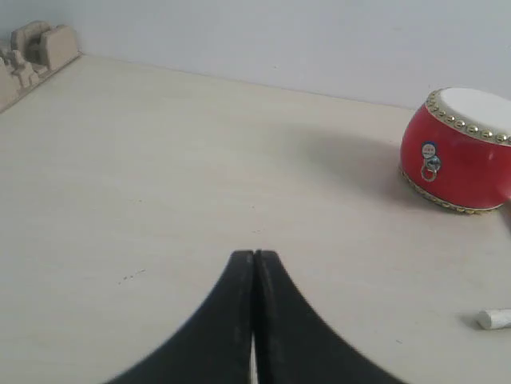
How far in front of the tool tip does the drum sit along the gripper's axis, ignoring sideways offset in centimeters? Roughly is fine.
28 centimeters
Where is the drum left-right relative to the gripper fingers, and how far in centimeters? Roughly is fine.
Right 21 centimeters
